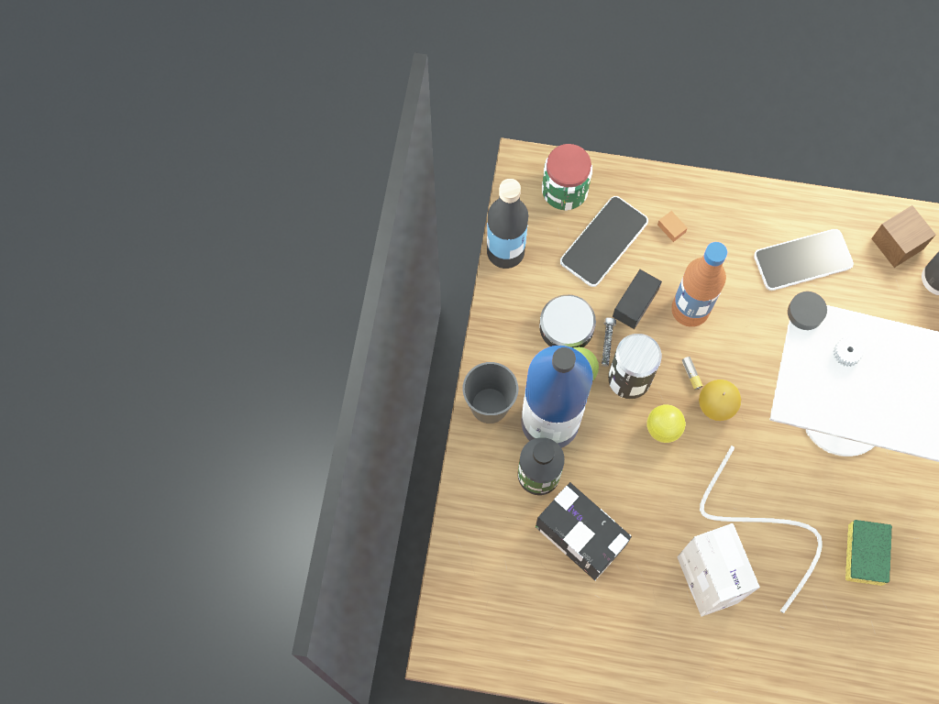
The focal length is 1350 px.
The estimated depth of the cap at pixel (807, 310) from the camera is 1.89 m.
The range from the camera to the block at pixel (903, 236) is 2.08 m.
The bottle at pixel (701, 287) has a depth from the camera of 1.95 m.
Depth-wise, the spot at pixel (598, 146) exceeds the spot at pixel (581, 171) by 1.09 m.
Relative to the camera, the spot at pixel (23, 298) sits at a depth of 3.04 m.
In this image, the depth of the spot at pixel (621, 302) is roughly 2.06 m.
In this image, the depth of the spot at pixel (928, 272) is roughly 2.09 m.
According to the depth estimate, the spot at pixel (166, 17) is 3.27 m from the camera.
